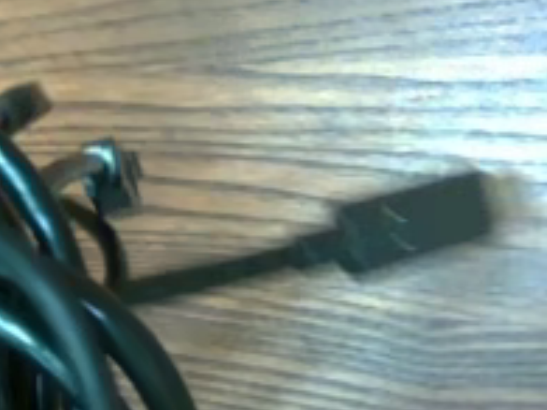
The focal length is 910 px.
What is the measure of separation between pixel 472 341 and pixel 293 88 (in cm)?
8.8

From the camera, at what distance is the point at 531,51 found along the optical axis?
0.894 feet

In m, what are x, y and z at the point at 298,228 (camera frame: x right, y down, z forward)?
(0.006, 0.007, 0.283)

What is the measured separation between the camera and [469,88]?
275 mm

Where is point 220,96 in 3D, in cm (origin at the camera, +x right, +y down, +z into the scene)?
(-1.7, -3.4, 29.1)

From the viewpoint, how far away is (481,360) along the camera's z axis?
0.270 meters

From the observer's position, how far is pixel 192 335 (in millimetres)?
289

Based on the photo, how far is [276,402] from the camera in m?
0.282

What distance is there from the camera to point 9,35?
0.309 metres

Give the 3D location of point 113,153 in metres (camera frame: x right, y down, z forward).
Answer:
(-0.052, -0.017, 0.296)

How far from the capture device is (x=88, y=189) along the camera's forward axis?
0.297 metres

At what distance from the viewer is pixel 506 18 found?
0.274 m

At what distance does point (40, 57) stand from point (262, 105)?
7.9 cm

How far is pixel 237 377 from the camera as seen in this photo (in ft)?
0.935

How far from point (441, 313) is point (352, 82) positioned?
0.070 meters

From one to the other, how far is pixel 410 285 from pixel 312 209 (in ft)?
0.114
